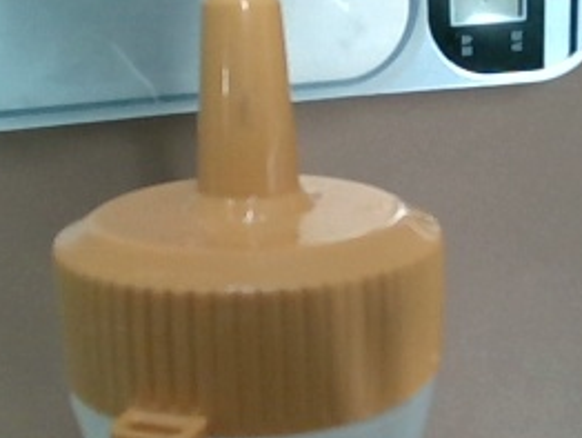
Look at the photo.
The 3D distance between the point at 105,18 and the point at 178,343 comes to 0.160 meters.
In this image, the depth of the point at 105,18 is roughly 0.229 meters.
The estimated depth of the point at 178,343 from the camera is 0.087 meters.
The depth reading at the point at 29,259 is 0.293 meters.
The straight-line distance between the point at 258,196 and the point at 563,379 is 0.233 meters.
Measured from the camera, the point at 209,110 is 0.104 meters away.
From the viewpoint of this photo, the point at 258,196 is 0.102 meters away.
